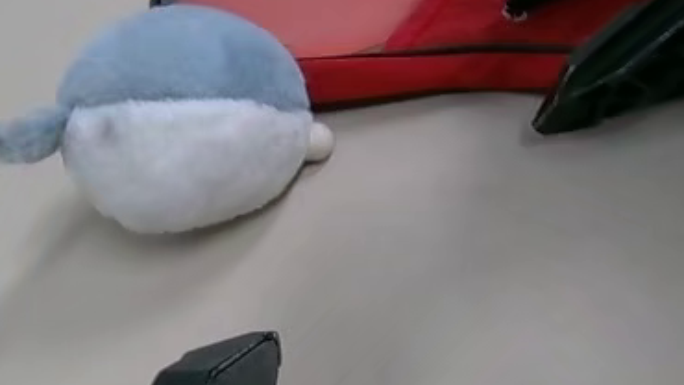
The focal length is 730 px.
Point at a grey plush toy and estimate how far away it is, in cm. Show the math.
Pixel: (182, 126)
Edge pixels: (88, 196), (280, 42)
Span in the image = sqrt((280 - 88)^2 + (196 - 42)^2) = 246 px
True span ≈ 7.4 cm
Depth = focal length * true span / span in the image = 730 * 7.4 / 246 = 22.0 cm
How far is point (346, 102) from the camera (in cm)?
26.5
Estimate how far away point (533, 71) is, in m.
0.24
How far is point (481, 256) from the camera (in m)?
0.21
